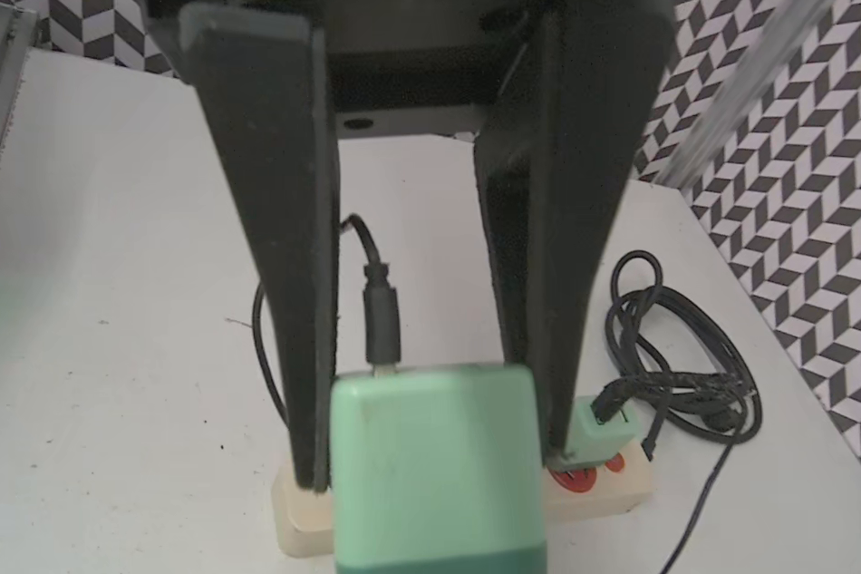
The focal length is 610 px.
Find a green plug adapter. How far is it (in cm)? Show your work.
Location: (437, 552)
Edges: (333, 505), (540, 492)
Size in the image = √((540 − 333)² + (505 − 492)²) = 207 px
Physical size ≈ 3.6 cm
Depth = focal length × physical size ÷ size in the image = 610 × 3.6 ÷ 207 = 10.6 cm
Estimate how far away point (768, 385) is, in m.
0.60
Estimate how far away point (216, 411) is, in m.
0.35
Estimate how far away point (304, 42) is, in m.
0.09
